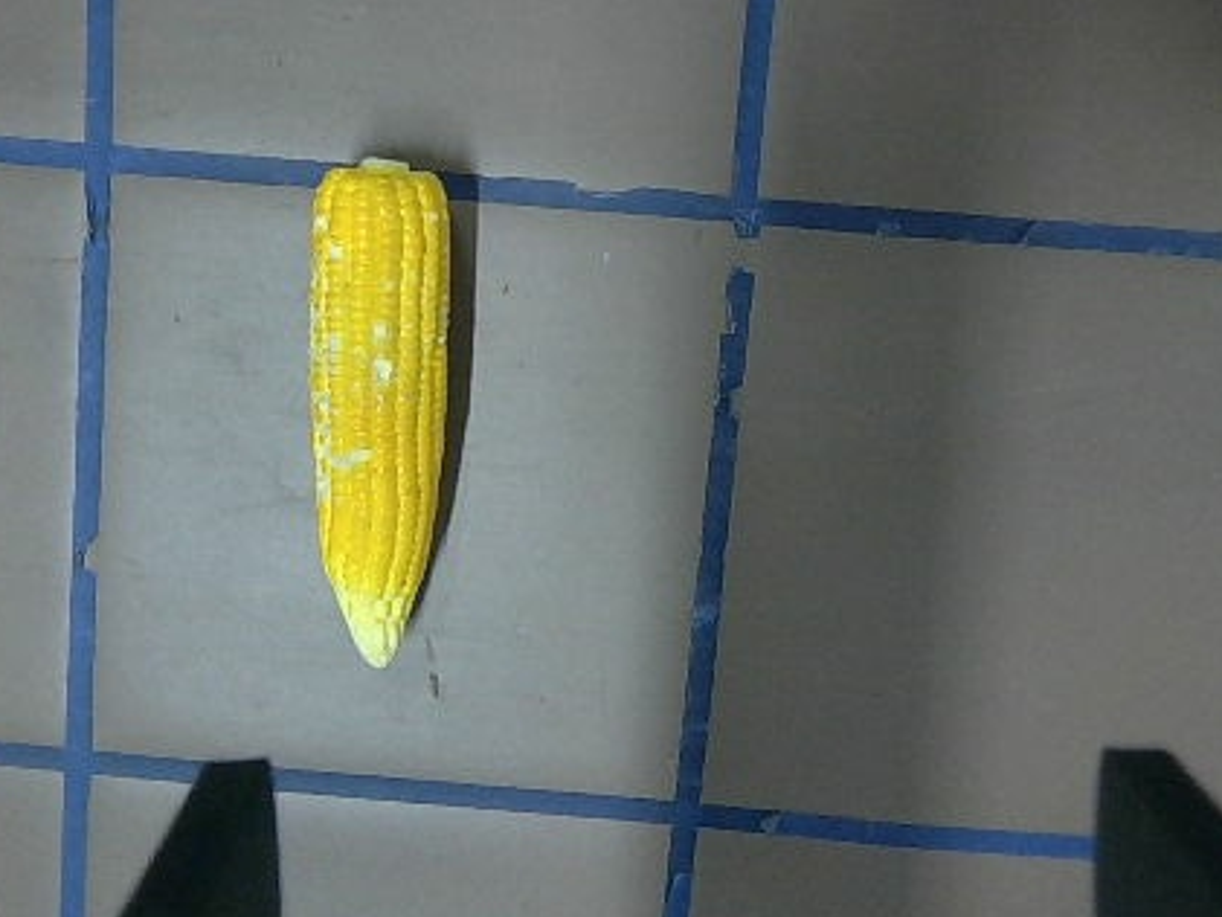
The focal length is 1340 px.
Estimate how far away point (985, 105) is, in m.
0.48
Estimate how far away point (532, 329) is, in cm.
50.0
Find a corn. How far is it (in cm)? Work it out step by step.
Pixel: (384, 401)
Edges: (380, 161), (380, 668)
Size in pixels = 668 − 161 = 507 px
True size ≈ 19.2 cm
Depth = focal length × true size / size in pixels = 1340 × 19.2 / 507 = 50.7 cm
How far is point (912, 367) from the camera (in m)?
0.50
